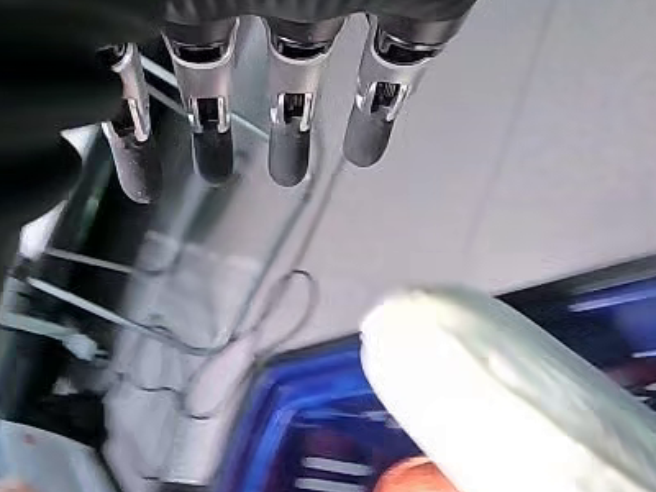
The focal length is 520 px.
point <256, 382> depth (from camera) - 38.9 centimetres
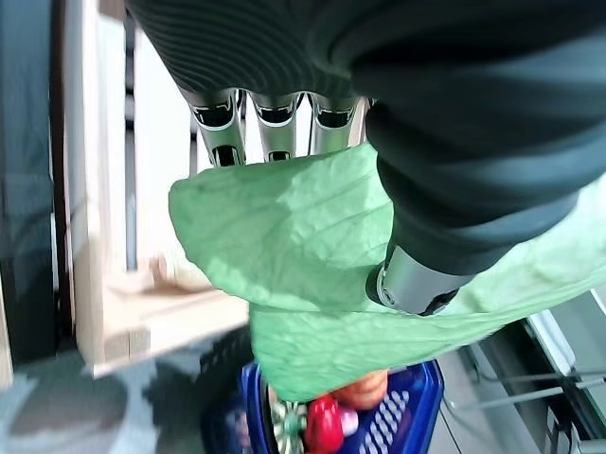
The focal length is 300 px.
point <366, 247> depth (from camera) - 12.5 centimetres
